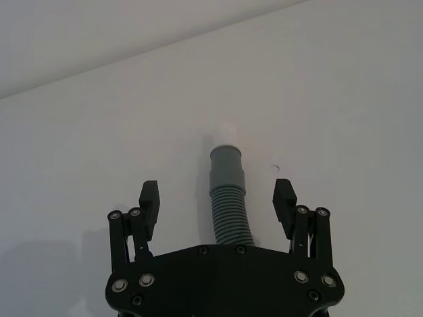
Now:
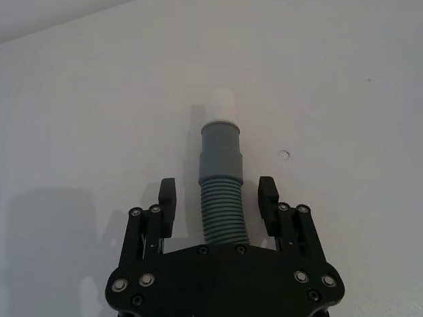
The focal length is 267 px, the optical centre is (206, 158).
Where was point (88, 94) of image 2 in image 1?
[113, 132]
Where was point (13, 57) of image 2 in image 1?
[50, 104]
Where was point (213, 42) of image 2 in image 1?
[215, 89]
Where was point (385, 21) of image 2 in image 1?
[348, 72]
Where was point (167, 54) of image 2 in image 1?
[178, 100]
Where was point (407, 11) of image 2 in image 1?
[364, 64]
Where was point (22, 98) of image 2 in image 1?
[58, 136]
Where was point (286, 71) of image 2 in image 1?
[273, 111]
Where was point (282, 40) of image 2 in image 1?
[269, 87]
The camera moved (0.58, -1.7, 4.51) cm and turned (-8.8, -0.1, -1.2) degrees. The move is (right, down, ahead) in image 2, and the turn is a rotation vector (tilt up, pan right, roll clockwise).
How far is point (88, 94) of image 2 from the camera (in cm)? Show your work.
In image 1: (113, 132)
Lens distortion: small
With the camera's turn undone = (113, 132) rotated by (8.8, 0.1, 1.2) degrees = (112, 88)
Parallax in x = 112 − 88 = 24 px
Pixels from centre = 112 − 206 = -94 px
Depth = (focal length × move right − pixels from centre × move ahead) / parallax = (267 × 0.58 − (-94) × 4.51) / 24 = (154.86 − (-423.94)) / 24 = 578.8 / 24 = 24.1 cm
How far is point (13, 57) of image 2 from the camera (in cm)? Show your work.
In image 1: (50, 104)
Lens distortion: small
With the camera's turn undone = (50, 104) rotated by (8.8, 0.1, 1.2) degrees = (45, 56)
Parallax in x = 45 − 13 = 32 px
Pixels from centre = 45 − 206 = -161 px
Depth = (focal length × move right − pixels from centre × move ahead) / parallax = (267 × 0.58 − (-161) × 4.51) / 32 = (154.86 − (-726.11)) / 32 = 880.97 / 32 = 27.5 cm
